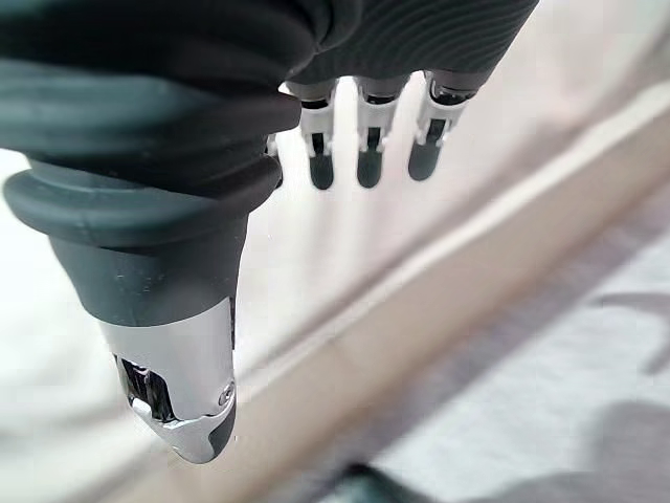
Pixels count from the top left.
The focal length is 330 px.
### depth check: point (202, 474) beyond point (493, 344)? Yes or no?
No.

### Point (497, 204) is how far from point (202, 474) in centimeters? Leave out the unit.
48.6

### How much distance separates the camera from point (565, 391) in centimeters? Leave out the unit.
43.0

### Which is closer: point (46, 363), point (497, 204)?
point (46, 363)

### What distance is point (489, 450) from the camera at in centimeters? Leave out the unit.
41.4

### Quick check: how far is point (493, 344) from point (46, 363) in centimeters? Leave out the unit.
51.3

